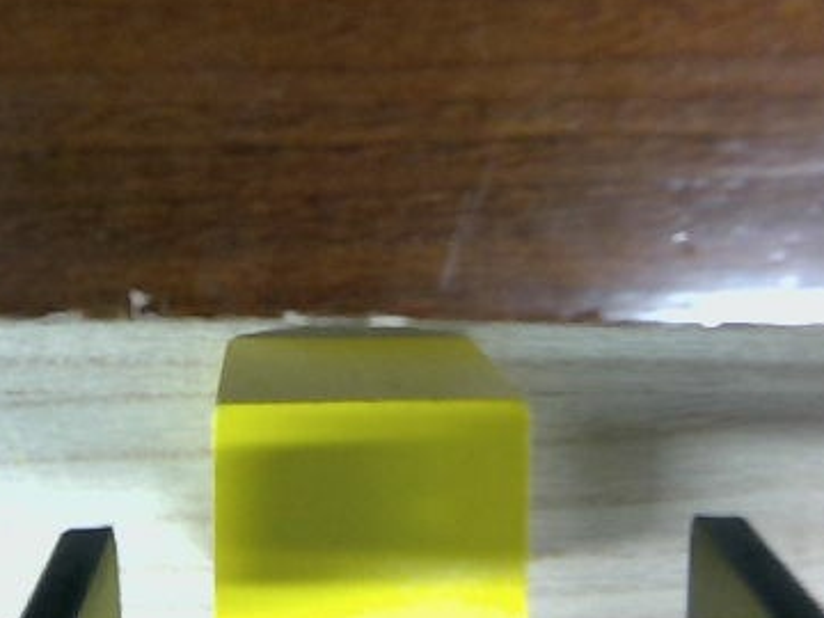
How far must the fingertips go to be at the block?
Answer: That's about 1.7 centimeters.
